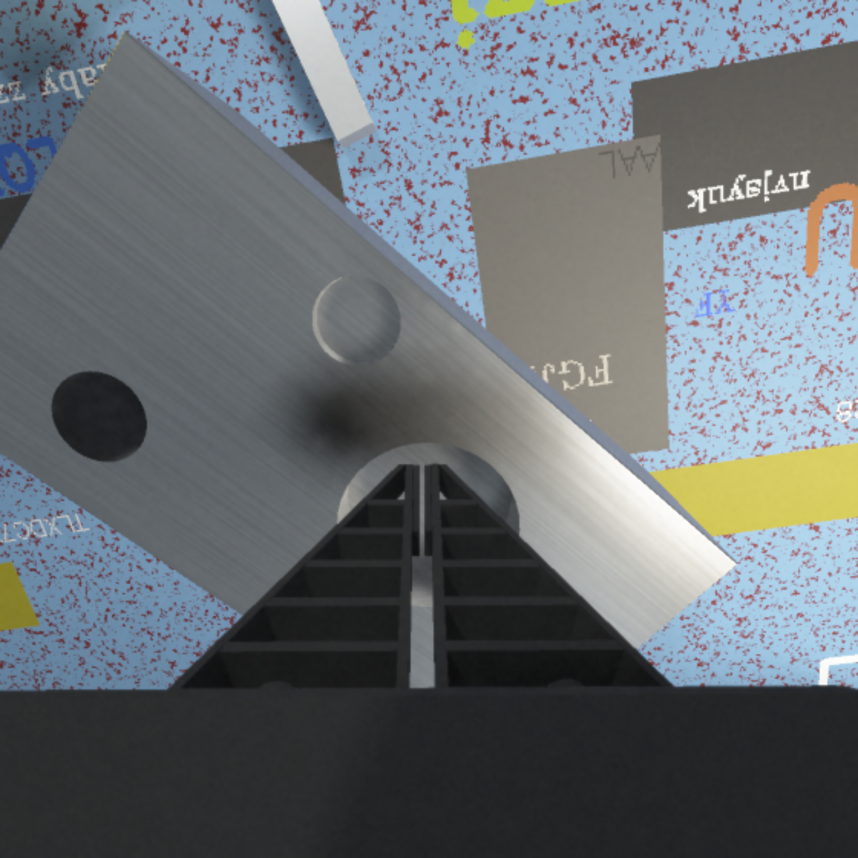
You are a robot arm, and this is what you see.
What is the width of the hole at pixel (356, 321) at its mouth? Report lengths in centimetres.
2.2 cm

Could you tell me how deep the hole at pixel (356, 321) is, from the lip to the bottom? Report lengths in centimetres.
0.5 cm

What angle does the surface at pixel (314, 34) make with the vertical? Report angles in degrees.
90 deg

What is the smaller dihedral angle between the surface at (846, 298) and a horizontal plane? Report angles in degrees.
0 deg

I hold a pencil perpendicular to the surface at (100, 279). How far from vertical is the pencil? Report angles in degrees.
0 deg

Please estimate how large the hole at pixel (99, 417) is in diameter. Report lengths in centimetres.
2.5 cm

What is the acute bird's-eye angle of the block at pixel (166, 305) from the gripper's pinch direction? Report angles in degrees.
40 deg

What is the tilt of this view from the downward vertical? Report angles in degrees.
18 deg

